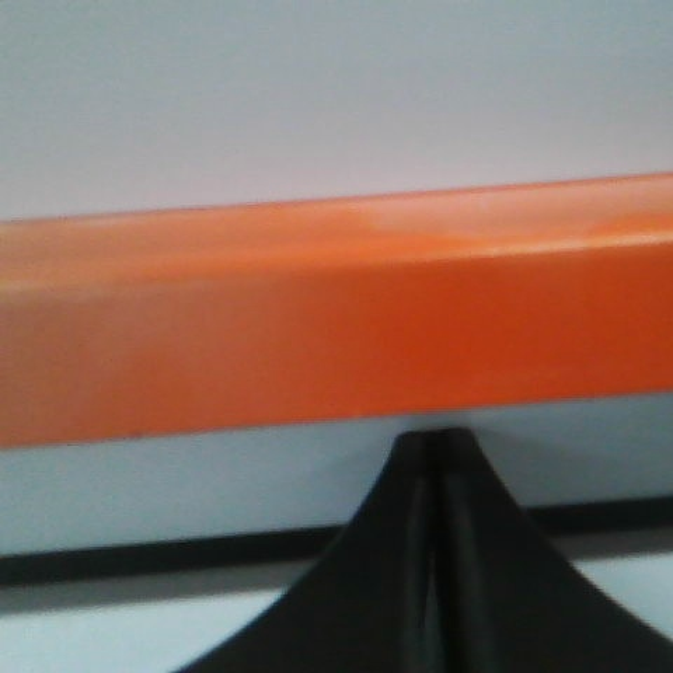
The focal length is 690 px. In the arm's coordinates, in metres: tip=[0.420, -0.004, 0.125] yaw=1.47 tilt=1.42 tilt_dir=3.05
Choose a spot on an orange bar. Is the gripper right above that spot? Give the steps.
Orange bar: at (449, 316)
Going straight down, the gripper lands at: (434, 477)
Offset right in the image ≈ 0.003 m
Offset up in the image ≈ -0.017 m (as if seen from straight overhead; perspective puts the point's pixel above the landing spot)
Image right, in the arm's axes = (cos(yaw), sin(yaw)) = (cos(1.47), sin(1.47)) = (0.101, 0.995)
Image up, in the arm's axes = (-sin(yaw), cos(yaw)) = (-0.995, 0.101)
Move = offset right × image right + offset up × image up = 0.003 × (0.101, 0.995) + (-0.017) × (-0.995, 0.101) = (0.017, 0.001) m
Target = tip + move = (0.420, -0.004) + (0.017, 0.001) = (0.437, -0.003) m
Length of the move = √(0.017² + 0.001²) = 0.017 m
Lined up (within 0.02 m)? 0.017 < 0.02, so yes
